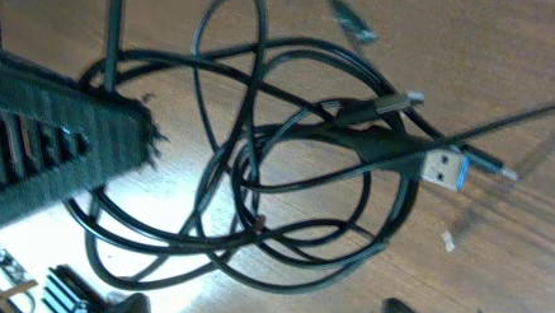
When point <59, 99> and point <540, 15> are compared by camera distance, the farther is point <540, 15>.
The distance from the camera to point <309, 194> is 39.8 cm.
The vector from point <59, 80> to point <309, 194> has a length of 30.3 cm.
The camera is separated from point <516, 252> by 31.1 cm.
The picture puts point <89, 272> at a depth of 56.5 cm.
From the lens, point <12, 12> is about 67.4 cm away.
